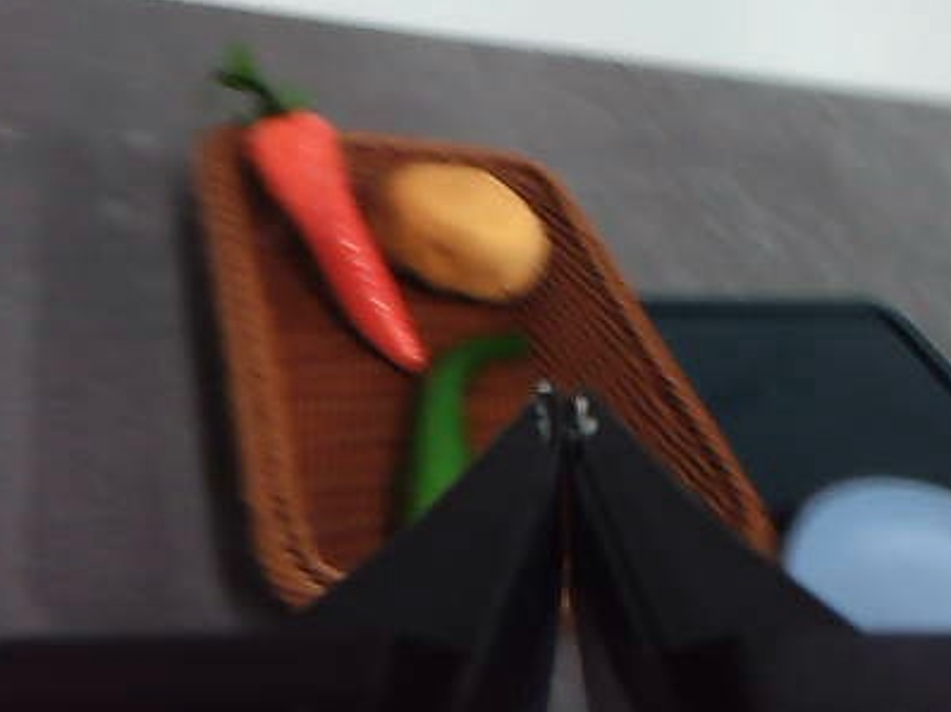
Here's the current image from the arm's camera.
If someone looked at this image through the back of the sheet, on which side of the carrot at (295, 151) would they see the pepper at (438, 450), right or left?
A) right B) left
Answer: B
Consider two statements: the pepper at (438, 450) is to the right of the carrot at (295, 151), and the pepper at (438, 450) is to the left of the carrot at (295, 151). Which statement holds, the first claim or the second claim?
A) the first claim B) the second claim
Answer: A
